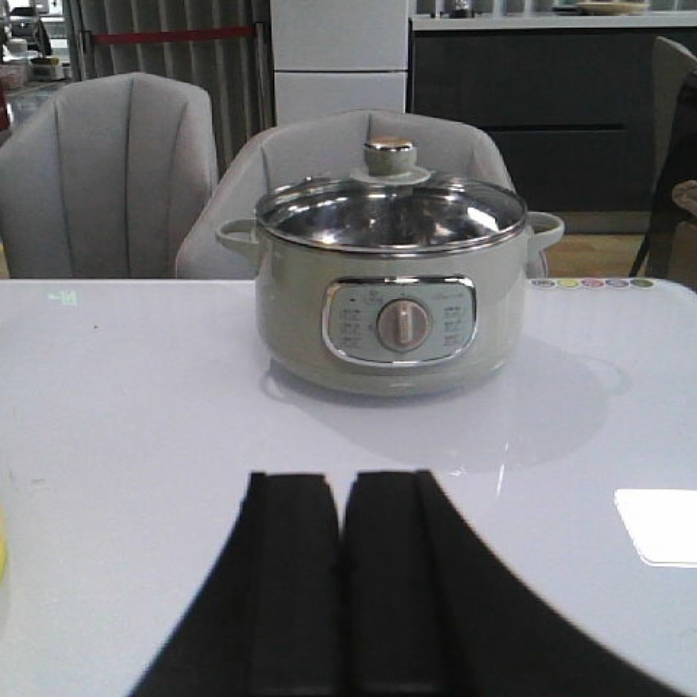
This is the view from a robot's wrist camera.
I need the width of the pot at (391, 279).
9.7 inches

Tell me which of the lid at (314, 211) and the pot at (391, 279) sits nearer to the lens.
the pot

